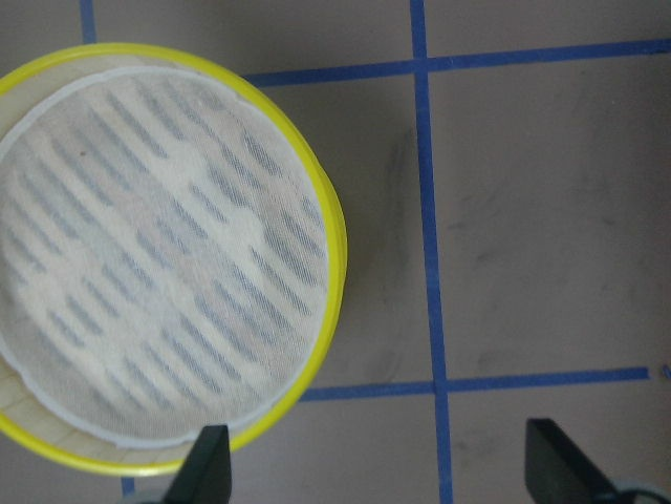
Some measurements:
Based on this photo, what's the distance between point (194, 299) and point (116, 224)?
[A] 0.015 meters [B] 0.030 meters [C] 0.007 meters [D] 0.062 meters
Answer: D
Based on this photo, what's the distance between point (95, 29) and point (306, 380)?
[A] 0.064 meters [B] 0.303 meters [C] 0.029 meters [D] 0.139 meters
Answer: B
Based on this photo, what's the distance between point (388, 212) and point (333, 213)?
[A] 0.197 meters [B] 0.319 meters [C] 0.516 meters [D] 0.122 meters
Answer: D
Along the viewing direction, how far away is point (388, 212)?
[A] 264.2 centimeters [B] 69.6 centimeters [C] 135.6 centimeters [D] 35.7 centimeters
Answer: D
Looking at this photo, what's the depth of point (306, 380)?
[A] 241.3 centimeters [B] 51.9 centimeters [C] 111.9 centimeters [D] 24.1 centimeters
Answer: D
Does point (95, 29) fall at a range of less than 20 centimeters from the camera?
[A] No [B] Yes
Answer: A
